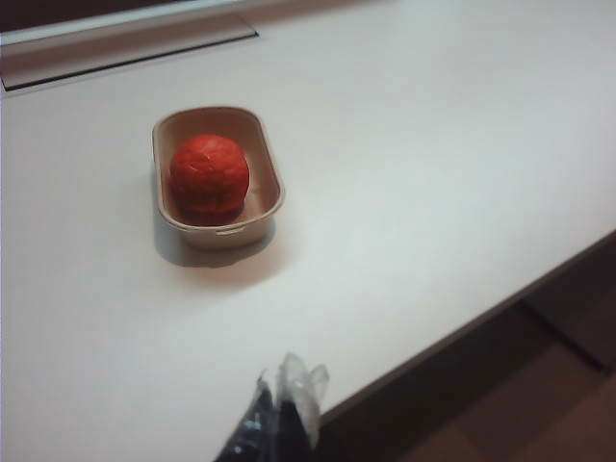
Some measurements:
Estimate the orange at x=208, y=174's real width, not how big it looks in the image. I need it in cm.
6.9cm wide.
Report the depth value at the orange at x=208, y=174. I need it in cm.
I'd estimate 38.7cm.
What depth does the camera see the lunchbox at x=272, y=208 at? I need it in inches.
Depth: 15.0in.
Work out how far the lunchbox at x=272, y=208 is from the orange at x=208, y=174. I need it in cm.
Roughly 6.5cm in a straight line.
